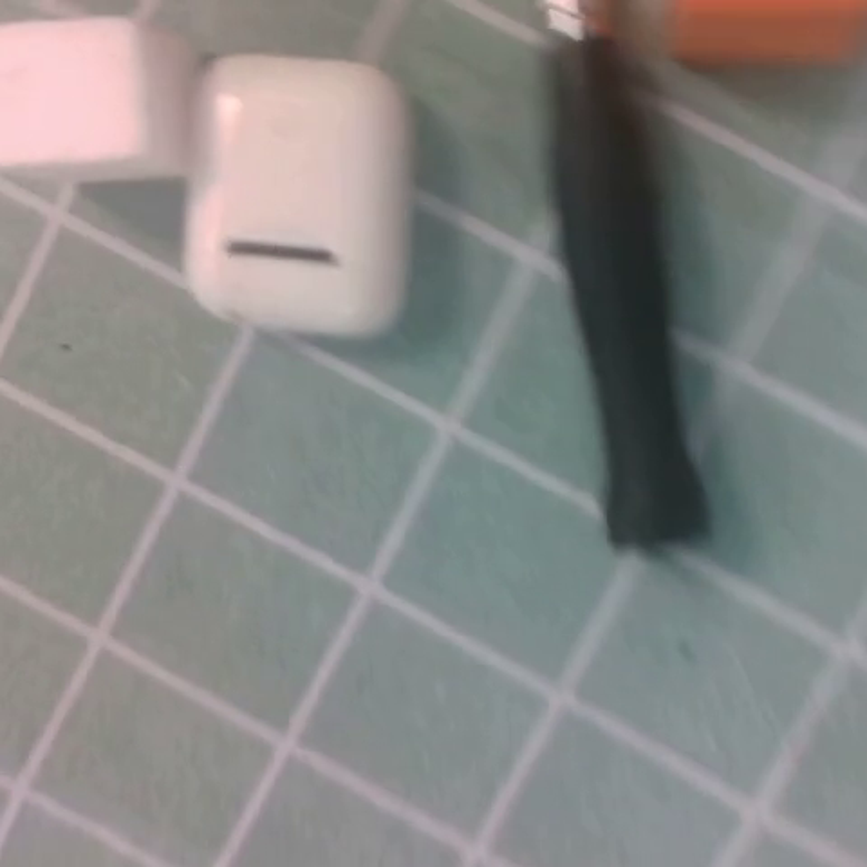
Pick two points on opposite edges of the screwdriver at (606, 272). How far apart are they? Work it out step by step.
Actual span: about 2.2 cm
Edges: (569, 278), (666, 265)
Apparent span = sqrt((666 - 569)^2 + (278 - 265)^2) = 98 px
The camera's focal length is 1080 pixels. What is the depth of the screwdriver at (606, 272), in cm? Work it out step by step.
Depth = focal length * actual span / apparent span = 1080 * 2.2 / 98 = 24.2 cm
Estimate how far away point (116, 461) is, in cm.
25.2
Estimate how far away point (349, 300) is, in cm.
22.2
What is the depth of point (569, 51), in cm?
23.8
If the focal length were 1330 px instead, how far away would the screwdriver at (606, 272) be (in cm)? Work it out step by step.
Depth = focal length * actual span / apparent span = 1330 * 2.2 / 98 = 29.9 cm
